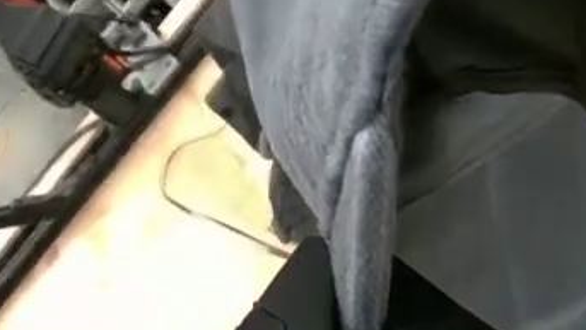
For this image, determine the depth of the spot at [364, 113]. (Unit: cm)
7.2 cm
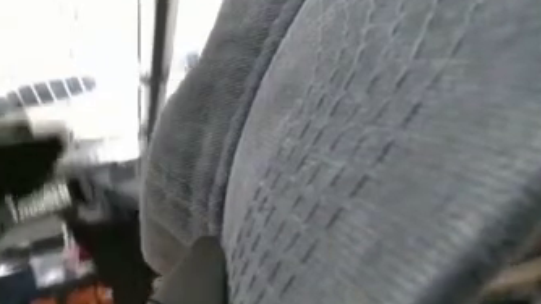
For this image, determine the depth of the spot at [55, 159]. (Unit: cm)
30.2 cm
